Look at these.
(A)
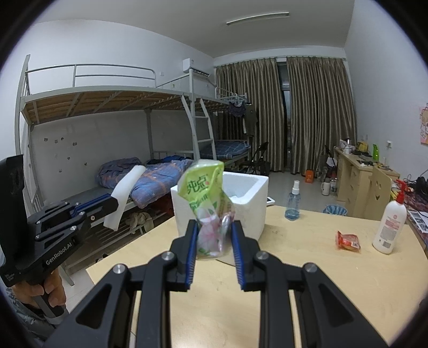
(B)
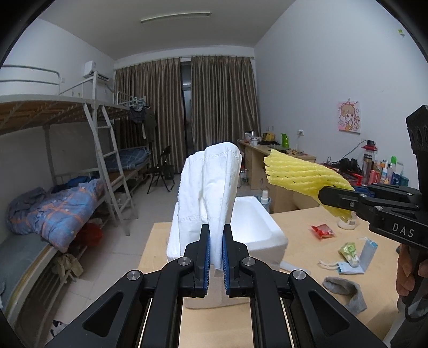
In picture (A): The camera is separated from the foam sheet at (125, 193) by 18 cm.
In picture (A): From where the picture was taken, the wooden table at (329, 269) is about 26 cm away.
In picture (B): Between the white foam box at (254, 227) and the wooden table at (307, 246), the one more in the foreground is the white foam box.
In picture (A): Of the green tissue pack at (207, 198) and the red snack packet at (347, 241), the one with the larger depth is the red snack packet.
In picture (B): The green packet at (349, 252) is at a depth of 30 cm.
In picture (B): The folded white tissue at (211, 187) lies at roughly 13 cm from the camera.
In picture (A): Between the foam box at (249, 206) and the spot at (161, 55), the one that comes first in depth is the foam box at (249, 206).
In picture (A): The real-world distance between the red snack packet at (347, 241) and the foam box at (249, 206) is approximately 30 cm.
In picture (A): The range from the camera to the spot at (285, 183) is 288 cm.
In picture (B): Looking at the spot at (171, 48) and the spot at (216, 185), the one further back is the spot at (171, 48).
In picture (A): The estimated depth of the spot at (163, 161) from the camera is 215 cm.
